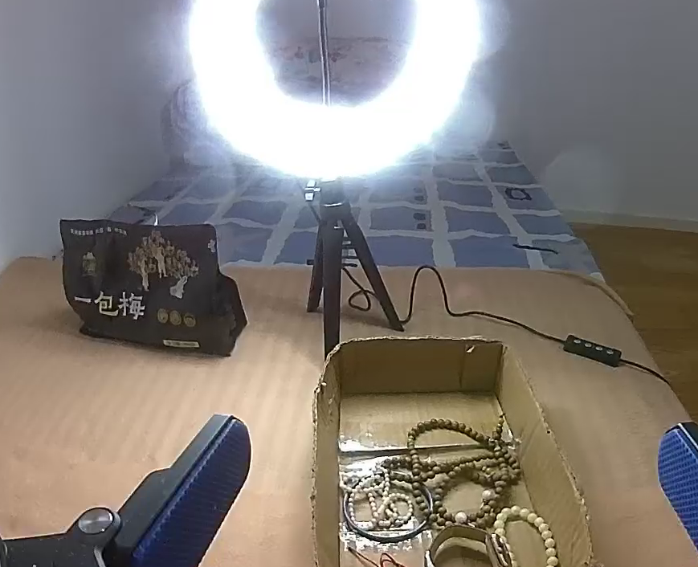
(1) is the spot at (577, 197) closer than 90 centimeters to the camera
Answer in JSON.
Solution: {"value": false}
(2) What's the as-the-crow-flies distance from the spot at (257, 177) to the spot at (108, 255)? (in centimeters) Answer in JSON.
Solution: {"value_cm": 68.3}
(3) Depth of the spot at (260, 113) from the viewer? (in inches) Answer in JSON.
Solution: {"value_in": 18.2}
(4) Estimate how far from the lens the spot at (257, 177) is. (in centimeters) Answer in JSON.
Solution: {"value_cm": 118.4}
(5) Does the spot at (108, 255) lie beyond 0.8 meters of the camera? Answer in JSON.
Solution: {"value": false}
